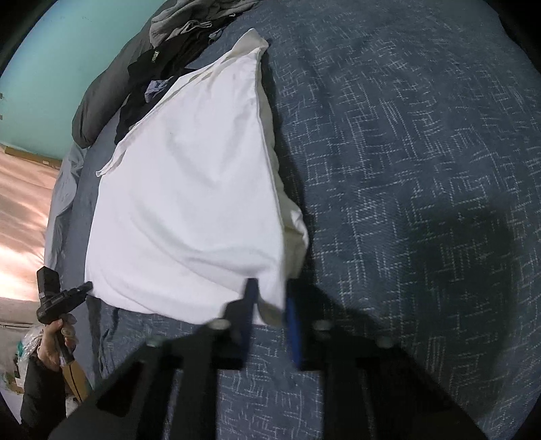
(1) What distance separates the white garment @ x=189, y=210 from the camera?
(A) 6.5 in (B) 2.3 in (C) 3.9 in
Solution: (A)
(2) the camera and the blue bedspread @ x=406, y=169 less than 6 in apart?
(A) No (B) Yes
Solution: (B)
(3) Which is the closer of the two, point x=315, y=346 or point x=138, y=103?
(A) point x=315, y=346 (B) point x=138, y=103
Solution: (A)
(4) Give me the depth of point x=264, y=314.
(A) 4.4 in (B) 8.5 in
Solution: (A)
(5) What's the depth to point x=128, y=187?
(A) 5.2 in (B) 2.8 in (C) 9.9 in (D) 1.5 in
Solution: (C)
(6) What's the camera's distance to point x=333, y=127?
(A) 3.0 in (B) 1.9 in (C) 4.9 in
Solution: (C)
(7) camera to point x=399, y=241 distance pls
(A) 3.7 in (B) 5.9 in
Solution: (A)
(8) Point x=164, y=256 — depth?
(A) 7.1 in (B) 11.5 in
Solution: (A)
